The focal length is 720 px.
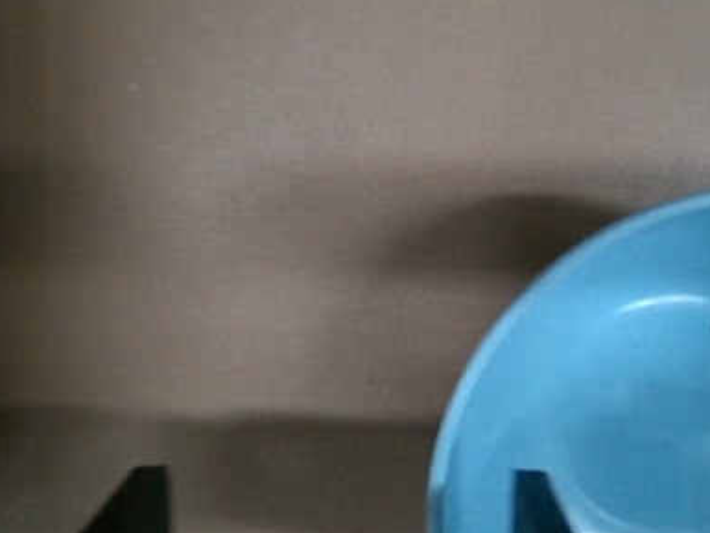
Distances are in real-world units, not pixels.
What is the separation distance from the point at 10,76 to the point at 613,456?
0.188 meters

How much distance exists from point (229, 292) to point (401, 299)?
0.153ft

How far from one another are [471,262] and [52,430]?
12.5 cm

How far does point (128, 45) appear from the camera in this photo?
0.625 feet

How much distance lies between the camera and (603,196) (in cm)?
19.0

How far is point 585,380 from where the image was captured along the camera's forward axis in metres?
0.181

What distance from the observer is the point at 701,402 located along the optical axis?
180 mm

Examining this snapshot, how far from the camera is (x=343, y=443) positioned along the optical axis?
0.653 feet

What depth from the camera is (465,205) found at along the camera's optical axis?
0.191m

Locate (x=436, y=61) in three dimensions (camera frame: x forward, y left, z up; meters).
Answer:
(0.188, -0.022, 0.054)

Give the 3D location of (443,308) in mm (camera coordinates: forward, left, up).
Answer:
(194, -24, -11)

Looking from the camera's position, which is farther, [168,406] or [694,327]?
[168,406]

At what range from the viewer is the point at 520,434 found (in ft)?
0.584

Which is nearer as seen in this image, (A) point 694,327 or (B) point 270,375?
(A) point 694,327

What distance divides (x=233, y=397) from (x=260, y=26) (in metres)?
0.100

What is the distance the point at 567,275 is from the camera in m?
0.149

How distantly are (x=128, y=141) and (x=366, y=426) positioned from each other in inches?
3.97

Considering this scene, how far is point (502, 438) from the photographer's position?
0.175 m

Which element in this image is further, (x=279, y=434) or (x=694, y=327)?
(x=279, y=434)

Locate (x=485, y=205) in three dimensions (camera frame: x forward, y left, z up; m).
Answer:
(0.191, -0.035, 0.016)
